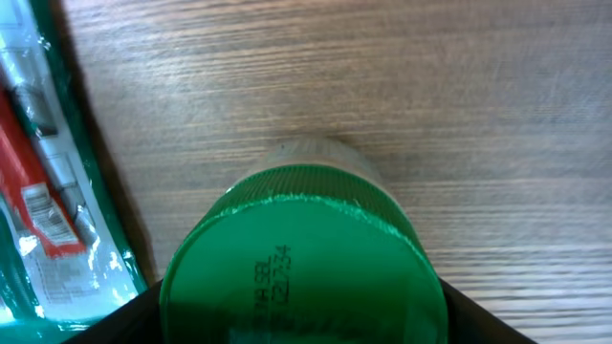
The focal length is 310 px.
(1) Give an estimate of the overall length of the barcode located at (45, 214). Reply in plain English.
Solution: The estimate for the length of the barcode located at (45, 214) is 1.3 in.
(2) How far is the long red snack packet located at (26, 187) from me, looking through this camera? Reply in plain English.
Solution: The z-distance from the camera to the long red snack packet located at (26, 187) is 5.7 in.
